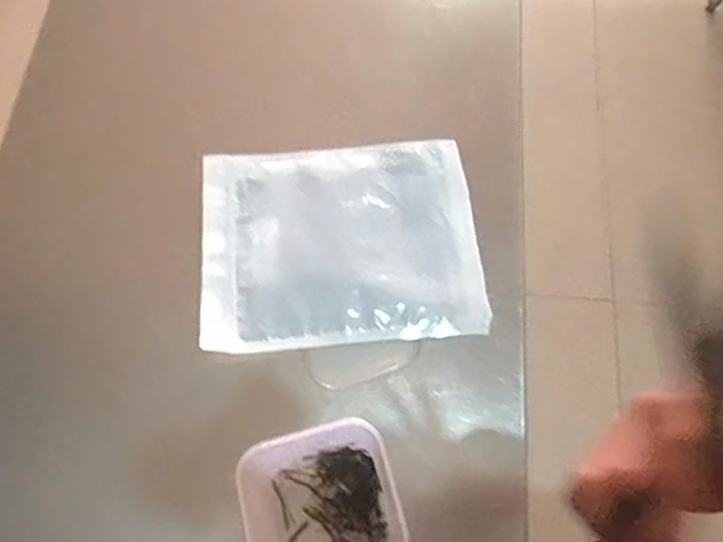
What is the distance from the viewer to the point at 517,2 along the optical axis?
0.73 meters

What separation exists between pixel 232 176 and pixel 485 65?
0.34m

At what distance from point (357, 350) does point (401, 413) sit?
0.243ft

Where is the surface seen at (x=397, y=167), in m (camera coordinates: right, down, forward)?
(0.040, -0.115, 0.702)

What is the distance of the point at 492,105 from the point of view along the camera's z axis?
0.78 metres

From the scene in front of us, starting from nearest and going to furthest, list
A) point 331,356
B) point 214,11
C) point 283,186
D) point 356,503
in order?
point 356,503, point 331,356, point 283,186, point 214,11

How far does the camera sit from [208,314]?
0.64 meters

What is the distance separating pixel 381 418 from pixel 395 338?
79 mm

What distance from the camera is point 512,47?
0.74 metres

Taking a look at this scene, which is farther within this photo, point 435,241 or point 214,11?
point 214,11

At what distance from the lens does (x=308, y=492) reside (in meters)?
0.58

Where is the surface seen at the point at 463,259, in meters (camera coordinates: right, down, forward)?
(0.107, -0.012, 0.661)

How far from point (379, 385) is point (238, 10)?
0.66 m

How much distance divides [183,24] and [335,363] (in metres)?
0.65

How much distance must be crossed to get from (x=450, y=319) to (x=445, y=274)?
0.155 feet

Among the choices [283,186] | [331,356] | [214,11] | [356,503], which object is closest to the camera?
[356,503]

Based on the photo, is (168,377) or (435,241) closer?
(435,241)

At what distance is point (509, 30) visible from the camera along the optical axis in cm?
74.1

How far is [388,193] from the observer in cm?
68.8

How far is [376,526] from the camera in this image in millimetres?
568

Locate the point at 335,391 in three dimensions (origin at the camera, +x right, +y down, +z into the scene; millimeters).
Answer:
(-25, 117, 617)

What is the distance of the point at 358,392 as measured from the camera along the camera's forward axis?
2.031 feet
